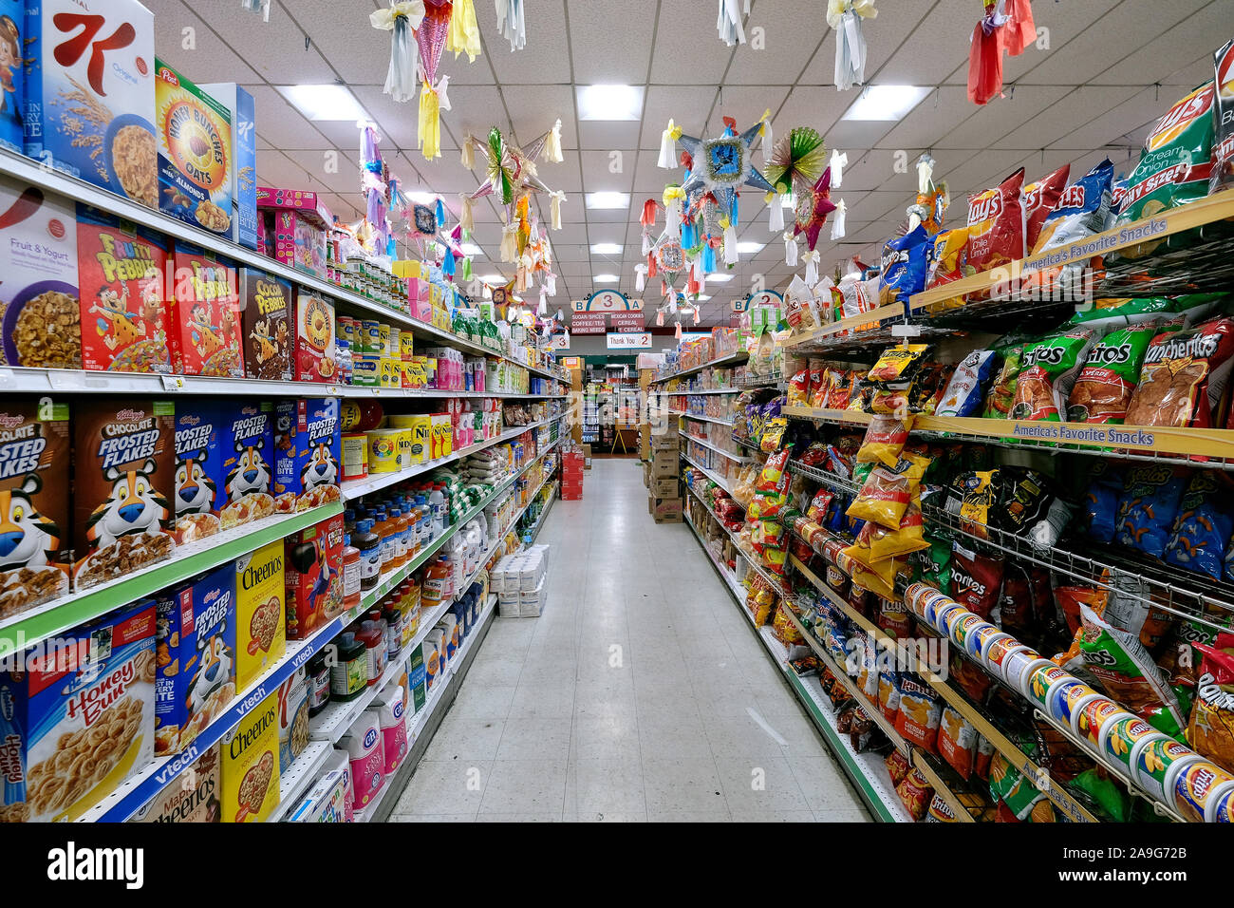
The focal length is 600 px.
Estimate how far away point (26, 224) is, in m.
0.849
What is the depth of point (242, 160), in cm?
124.4
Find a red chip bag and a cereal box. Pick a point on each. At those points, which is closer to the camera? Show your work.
Red chip bag: pixel (998, 224), depth ~ 140.2 cm
Cereal box: pixel (122, 488), depth ~ 100.1 cm
Compare the depths: 100.1 < 140.2
Closer to the camera: cereal box
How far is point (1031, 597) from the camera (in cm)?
143.2
